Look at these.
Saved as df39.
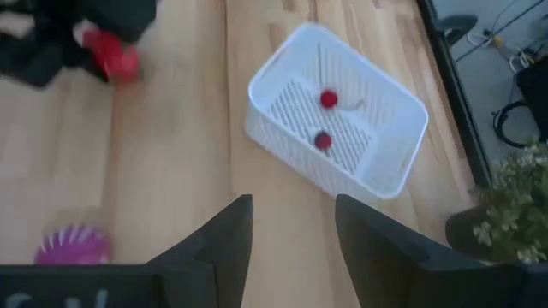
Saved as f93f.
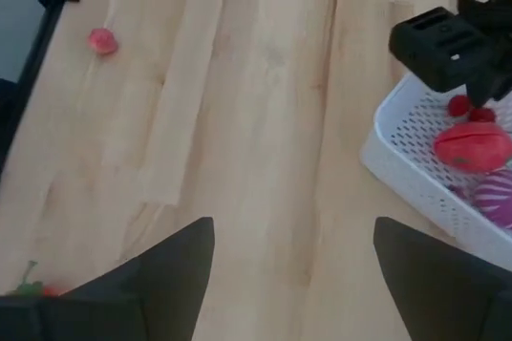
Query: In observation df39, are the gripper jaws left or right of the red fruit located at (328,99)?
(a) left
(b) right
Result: a
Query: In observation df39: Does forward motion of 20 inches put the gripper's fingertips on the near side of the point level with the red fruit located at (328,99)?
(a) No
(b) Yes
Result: a
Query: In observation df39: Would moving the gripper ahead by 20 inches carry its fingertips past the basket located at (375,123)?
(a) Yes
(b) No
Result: a
